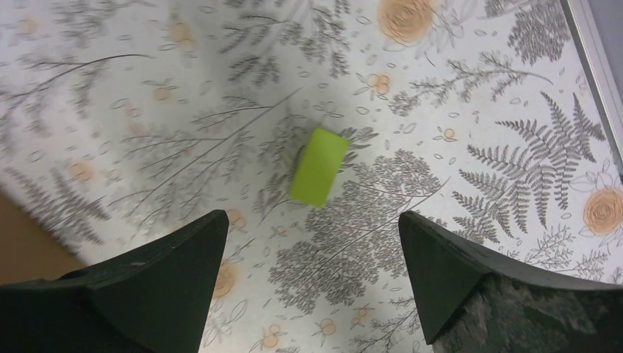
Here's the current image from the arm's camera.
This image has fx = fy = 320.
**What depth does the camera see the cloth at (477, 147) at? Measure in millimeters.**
249 mm

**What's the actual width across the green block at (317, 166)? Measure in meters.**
0.026 m

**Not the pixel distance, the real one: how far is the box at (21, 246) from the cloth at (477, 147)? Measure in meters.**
0.324 m

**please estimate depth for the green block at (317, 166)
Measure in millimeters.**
211 mm

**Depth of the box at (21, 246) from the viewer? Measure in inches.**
7.8 in

